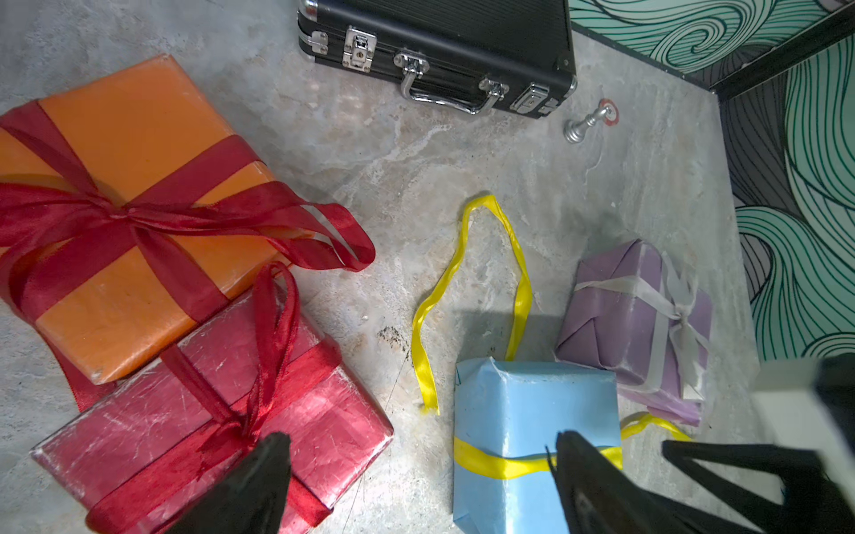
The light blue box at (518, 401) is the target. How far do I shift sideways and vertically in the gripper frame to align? 3.0 in right, 4.0 in down
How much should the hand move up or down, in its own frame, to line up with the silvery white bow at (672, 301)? 3.3 in down
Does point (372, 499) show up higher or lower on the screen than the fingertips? lower
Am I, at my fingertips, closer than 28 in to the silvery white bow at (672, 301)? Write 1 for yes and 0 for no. 1
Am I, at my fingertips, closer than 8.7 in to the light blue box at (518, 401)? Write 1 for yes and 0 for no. 1
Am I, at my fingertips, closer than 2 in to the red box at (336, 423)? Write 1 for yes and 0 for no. 0
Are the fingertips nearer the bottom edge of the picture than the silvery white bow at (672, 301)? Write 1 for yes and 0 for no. 1
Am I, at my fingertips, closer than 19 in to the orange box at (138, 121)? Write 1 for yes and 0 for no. 1
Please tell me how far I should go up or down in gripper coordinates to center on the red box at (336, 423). 3.1 in down
